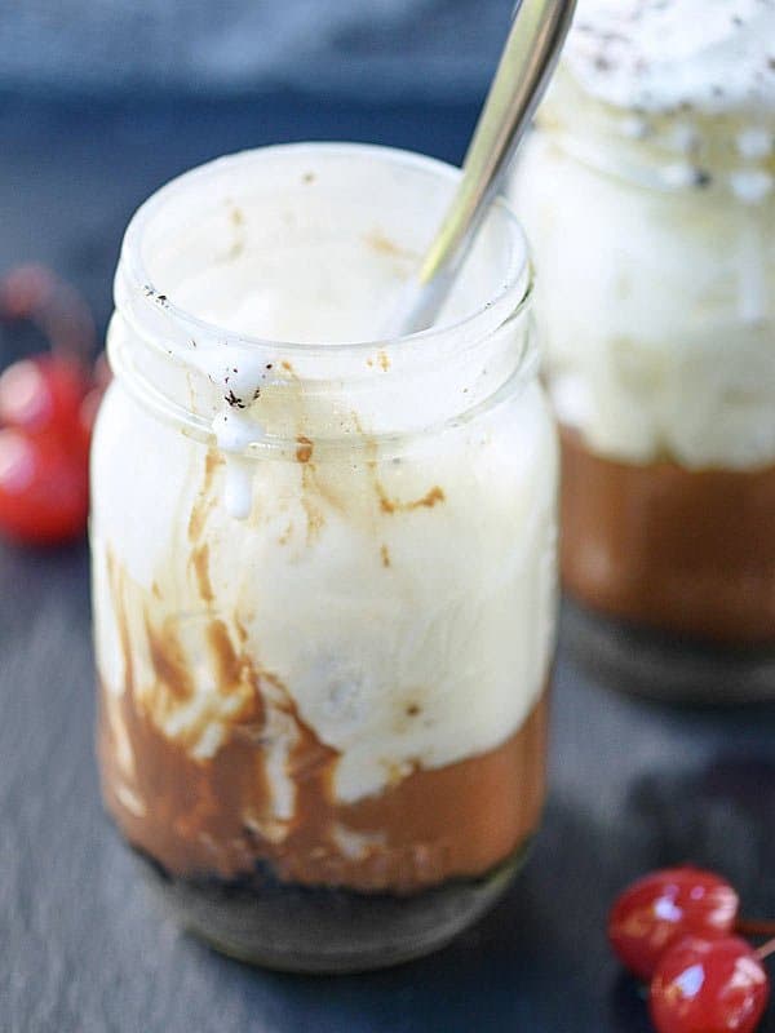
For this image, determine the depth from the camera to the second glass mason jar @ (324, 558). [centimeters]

About 46 cm from the camera.

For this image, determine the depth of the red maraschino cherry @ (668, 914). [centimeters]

About 50 cm from the camera.

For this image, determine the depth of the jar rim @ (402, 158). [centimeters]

About 49 cm from the camera.

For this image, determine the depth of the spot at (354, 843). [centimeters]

About 49 cm from the camera.

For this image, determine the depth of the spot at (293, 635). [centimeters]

About 46 cm from the camera.

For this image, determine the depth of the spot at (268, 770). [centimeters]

About 48 cm from the camera.

